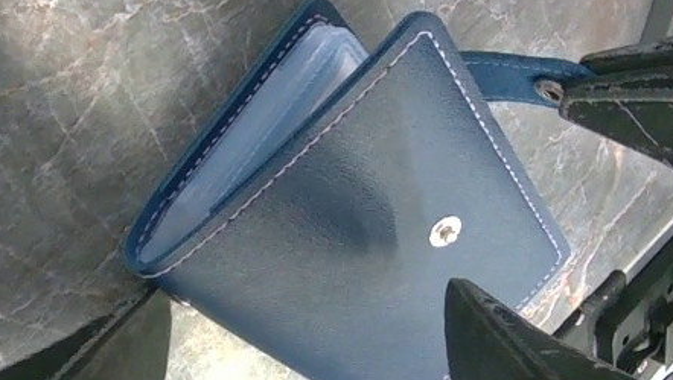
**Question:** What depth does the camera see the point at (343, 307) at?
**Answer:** 15.6 cm

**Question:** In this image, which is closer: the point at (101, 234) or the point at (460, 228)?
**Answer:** the point at (101, 234)

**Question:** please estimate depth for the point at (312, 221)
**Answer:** 13.7 cm

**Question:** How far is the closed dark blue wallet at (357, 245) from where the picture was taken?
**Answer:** 14.6 cm

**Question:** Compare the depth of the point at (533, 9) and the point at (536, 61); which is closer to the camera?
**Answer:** the point at (536, 61)

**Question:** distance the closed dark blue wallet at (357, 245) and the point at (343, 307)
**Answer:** 1.9 cm

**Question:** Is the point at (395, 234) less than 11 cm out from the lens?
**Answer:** no

